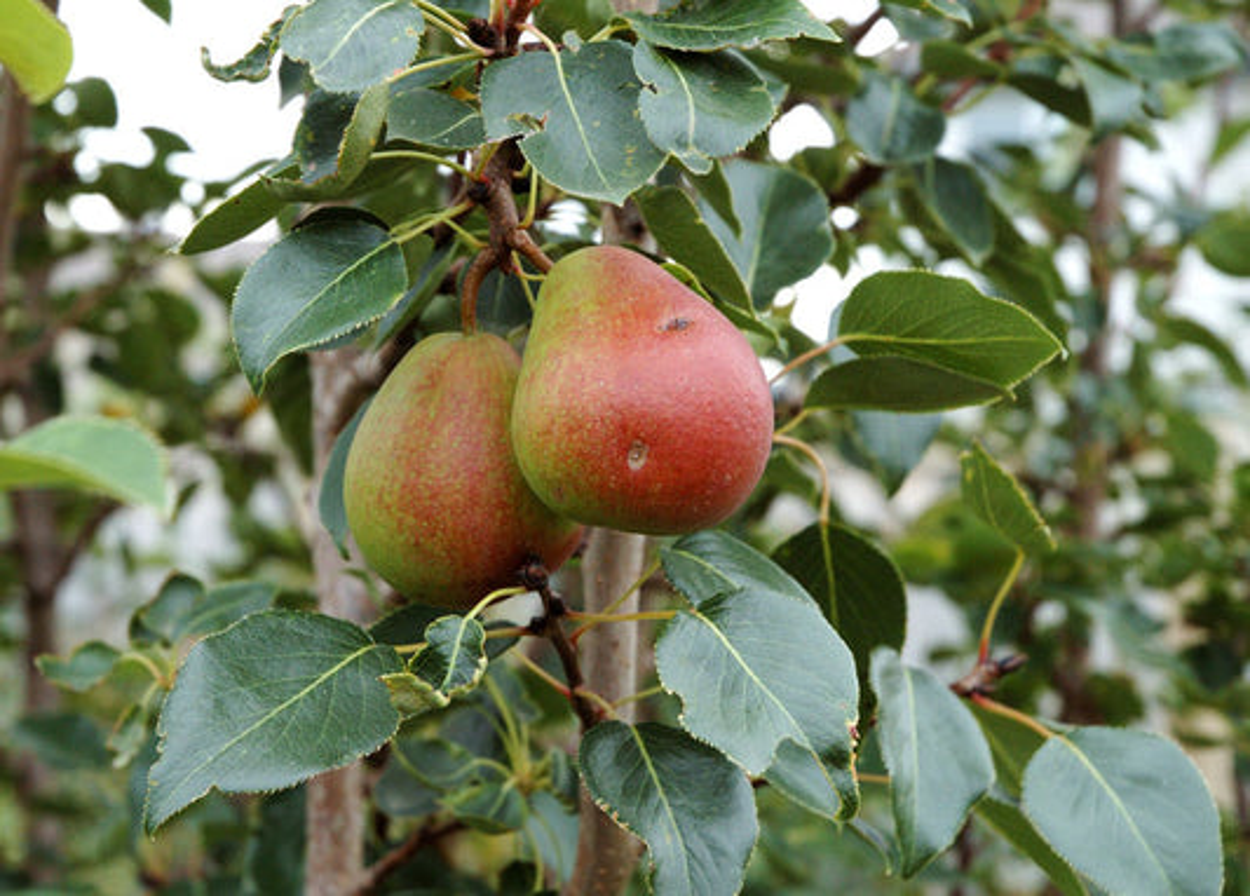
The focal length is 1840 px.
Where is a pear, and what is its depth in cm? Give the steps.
Pixel: (636, 399)
Edges: (566, 256), (702, 526)
Size in the image = √((702 − 566)² + (526 − 256)²) = 302 px
Actual size ≈ 7.5 cm
Depth = focal length × actual size ÷ size in the image = 1840 × 7.5 ÷ 302 = 45.7 cm
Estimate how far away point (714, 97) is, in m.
0.467
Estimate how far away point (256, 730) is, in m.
0.451
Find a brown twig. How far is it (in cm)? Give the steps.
Pixel: (561, 643)
Edges: (531, 564), (592, 725)
Size in the image = √((592 − 531)² + (725 − 564)²) = 172 px
Actual size ≈ 4.6 cm
Depth = focal length × actual size ÷ size in the image = 1840 × 4.6 ÷ 172 = 49.2 cm
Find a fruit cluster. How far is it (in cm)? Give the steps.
Pixel: (556, 435)
Edges: (350, 524), (749, 345)
Size in the image = √((749 − 350)² + (524 − 345)²) = 437 px
Actual size ≈ 11.1 cm
Depth = focal length × actual size ÷ size in the image = 1840 × 11.1 ÷ 437 = 46.7 cm
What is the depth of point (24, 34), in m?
0.441
